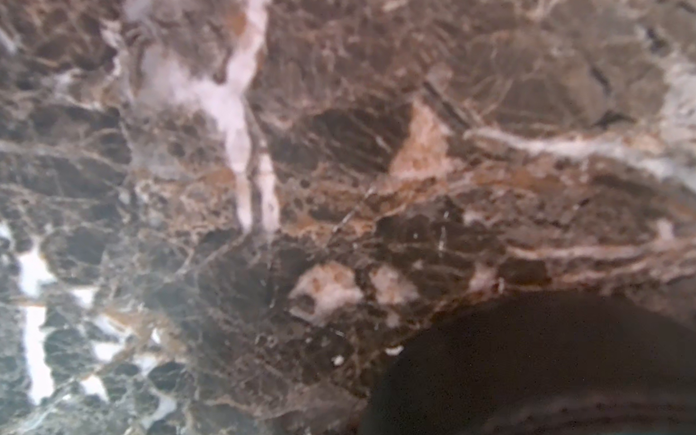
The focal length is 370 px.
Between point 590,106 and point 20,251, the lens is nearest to point 590,106.
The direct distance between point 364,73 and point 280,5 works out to 0.017 m.
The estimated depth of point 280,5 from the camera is 0.066 m.
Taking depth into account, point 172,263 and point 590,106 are 0.084 m apart.
